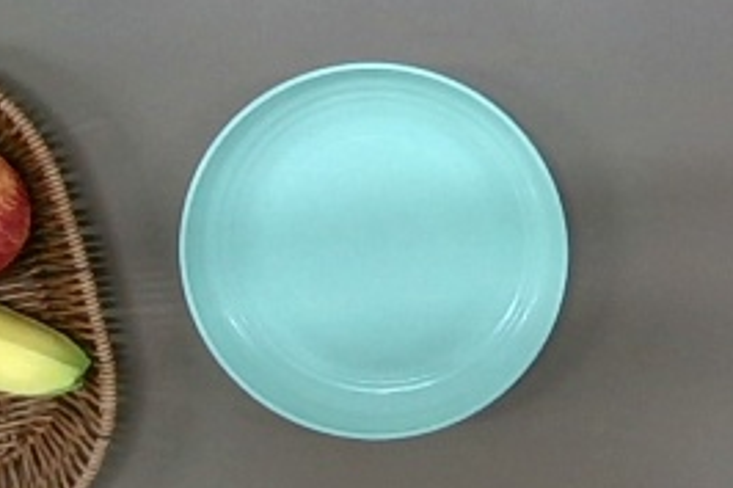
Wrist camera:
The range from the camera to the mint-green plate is 0.568 metres.
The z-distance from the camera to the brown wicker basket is 0.577 metres.
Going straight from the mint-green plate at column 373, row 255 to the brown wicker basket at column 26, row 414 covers 0.210 metres.
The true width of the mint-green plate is 0.200 metres.
